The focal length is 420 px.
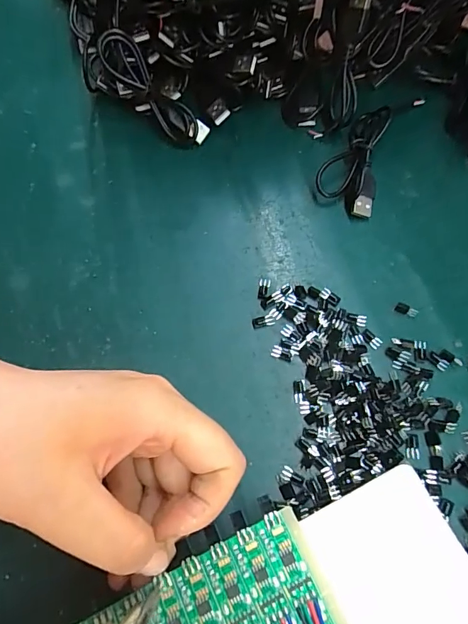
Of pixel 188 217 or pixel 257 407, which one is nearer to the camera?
pixel 257 407

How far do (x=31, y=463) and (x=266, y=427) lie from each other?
4.70 inches

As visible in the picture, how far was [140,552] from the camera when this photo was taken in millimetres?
146

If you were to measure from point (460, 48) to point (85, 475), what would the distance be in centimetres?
37.3

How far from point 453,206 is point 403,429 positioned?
6.11 inches

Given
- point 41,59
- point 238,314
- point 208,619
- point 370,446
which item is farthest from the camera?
point 41,59

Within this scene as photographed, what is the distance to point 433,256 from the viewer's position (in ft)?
0.851

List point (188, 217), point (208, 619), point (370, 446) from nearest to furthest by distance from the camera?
point (208, 619) → point (370, 446) → point (188, 217)

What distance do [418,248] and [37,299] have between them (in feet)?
0.759

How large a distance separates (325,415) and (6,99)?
311 mm

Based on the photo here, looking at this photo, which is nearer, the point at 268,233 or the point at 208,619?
the point at 208,619

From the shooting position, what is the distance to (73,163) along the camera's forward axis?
0.943 feet

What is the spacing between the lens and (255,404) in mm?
225

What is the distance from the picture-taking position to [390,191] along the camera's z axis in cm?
27.4

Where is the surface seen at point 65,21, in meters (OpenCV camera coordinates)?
(-0.139, -0.239, 0.347)

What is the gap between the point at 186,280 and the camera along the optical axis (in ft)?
0.834

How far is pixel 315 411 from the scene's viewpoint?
0.724 feet

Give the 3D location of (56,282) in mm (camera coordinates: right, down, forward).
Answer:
(-106, -18, 252)

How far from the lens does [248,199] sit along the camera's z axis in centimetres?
27.8

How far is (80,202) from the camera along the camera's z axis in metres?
0.275

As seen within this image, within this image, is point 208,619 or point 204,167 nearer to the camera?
point 208,619

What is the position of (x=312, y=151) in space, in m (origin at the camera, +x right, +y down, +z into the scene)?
(0.054, -0.111, 0.292)

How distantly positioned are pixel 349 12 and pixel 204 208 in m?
0.149
